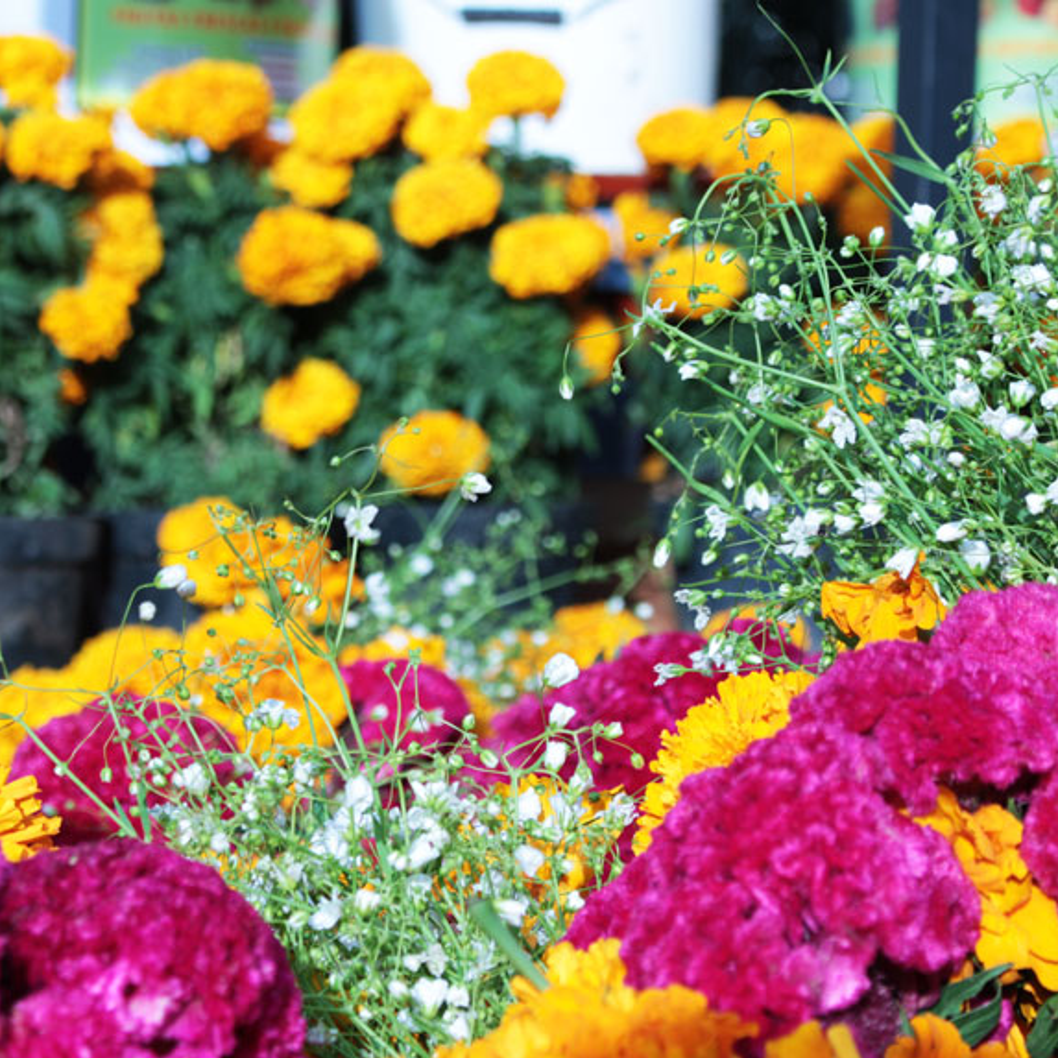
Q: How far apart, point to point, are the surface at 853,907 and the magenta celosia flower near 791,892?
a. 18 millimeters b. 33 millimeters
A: a
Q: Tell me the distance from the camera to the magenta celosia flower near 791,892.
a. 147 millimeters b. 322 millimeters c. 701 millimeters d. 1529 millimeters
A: c
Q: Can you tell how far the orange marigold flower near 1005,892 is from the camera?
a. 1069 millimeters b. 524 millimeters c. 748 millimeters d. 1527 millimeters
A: c
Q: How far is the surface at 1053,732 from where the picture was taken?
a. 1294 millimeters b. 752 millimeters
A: b
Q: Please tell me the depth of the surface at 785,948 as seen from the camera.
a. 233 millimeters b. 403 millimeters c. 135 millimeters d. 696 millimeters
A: d
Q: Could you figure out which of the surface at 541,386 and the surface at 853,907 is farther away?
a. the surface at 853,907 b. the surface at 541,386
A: b
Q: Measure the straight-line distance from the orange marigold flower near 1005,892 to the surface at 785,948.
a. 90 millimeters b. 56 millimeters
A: a
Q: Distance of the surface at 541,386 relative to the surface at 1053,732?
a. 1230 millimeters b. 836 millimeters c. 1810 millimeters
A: a
